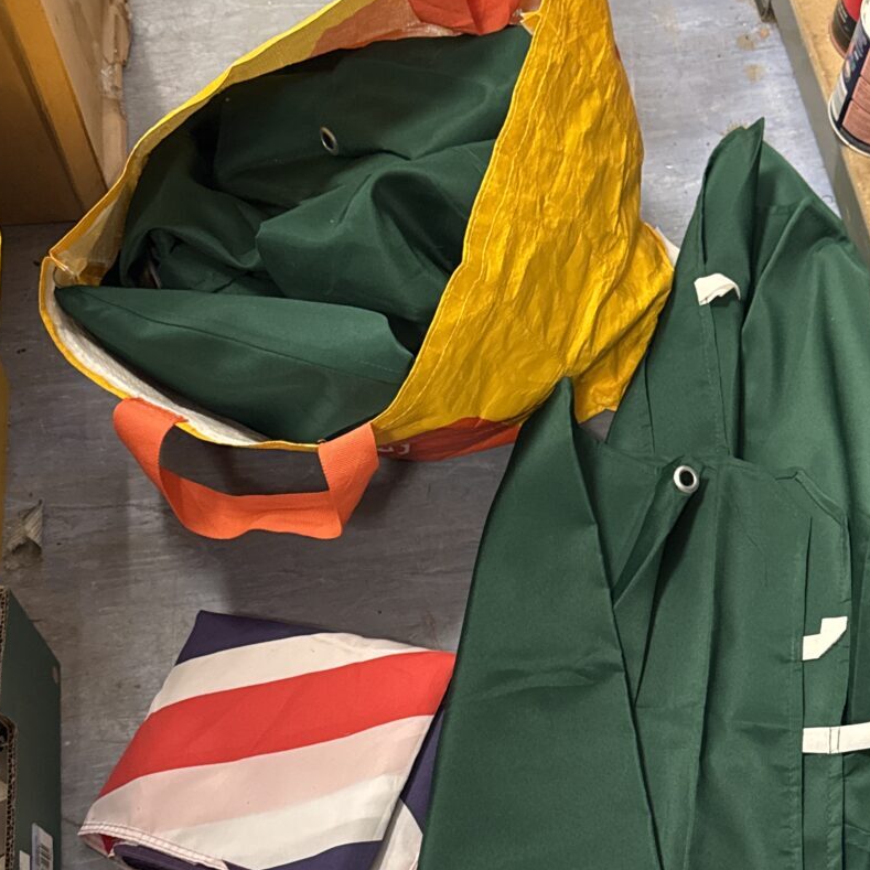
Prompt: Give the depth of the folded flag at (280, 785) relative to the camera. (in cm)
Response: 179.9

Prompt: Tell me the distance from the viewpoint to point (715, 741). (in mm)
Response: 1780

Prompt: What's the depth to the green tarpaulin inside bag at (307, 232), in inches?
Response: 71.3

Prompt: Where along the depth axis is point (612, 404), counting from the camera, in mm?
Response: 1923

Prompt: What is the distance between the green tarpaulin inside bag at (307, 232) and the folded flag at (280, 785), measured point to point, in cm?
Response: 46.2

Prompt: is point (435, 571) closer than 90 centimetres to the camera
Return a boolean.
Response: False

